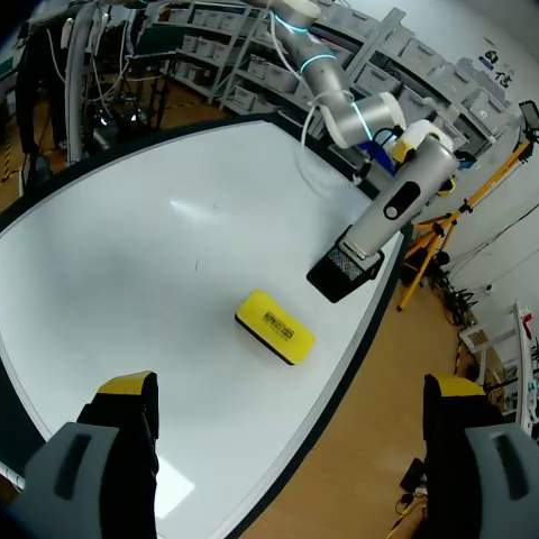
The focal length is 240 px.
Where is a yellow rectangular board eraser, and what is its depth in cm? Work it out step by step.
Position in the image: (289, 339)
Opposite edges: (245, 301), (307, 355)
Size in pixels = sqrt((307 - 245)^2 + (355 - 301)^2) = 82 px
Physical size ≈ 10.9 cm
Depth = focal length * physical size / size in pixels = 240 * 10.9 / 82 = 31.9 cm
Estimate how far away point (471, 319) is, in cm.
224.8
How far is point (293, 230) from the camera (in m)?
0.450
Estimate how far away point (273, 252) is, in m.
0.402
